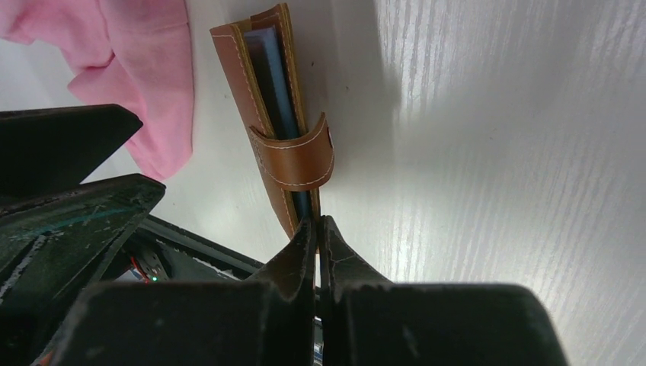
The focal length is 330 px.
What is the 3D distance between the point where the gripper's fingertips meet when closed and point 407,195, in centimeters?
5.1

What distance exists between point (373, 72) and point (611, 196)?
0.335 ft

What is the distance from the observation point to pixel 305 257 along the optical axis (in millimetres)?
94

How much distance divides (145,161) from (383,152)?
227mm

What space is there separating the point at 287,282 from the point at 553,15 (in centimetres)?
11.4

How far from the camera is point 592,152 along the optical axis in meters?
0.116

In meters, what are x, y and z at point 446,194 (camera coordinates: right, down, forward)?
(0.060, 0.005, 0.156)

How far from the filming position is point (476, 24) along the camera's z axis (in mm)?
114

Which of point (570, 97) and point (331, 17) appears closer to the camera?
point (570, 97)

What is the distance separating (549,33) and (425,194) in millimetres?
81

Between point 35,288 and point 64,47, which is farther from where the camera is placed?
point 64,47

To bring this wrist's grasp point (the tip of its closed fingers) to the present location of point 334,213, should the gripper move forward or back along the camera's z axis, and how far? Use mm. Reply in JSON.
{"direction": "forward", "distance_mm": 57}

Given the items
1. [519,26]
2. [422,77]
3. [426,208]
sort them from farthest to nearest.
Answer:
1. [426,208]
2. [422,77]
3. [519,26]

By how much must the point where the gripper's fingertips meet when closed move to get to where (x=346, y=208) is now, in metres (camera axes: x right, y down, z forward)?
(0.017, -0.002, 0.048)

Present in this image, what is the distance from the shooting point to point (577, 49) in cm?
10.3

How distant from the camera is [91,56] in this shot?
0.733ft

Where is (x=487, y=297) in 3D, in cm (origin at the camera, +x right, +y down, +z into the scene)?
(1.7, 1.1, 3.3)

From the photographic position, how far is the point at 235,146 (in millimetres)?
224

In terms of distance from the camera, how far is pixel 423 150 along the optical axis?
15.0 cm

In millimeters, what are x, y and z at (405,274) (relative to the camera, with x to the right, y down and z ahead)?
(51, 55, 200)

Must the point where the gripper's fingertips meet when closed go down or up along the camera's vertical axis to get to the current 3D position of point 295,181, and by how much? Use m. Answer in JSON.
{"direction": "up", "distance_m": 0.018}

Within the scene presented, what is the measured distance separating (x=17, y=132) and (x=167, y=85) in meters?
0.092

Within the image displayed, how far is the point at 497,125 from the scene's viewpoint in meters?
0.128

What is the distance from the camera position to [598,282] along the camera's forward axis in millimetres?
139

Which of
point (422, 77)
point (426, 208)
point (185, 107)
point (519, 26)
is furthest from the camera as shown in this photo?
point (185, 107)

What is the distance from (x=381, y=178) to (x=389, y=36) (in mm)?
69

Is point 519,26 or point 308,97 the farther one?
point 308,97
